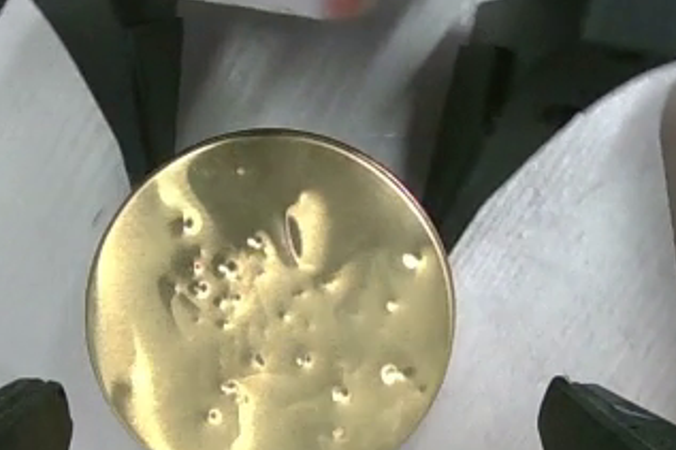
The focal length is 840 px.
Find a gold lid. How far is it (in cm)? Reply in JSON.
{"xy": [271, 316], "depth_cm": 18.4}
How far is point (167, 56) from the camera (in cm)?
20.9
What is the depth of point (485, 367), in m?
0.252
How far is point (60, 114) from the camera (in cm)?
24.7
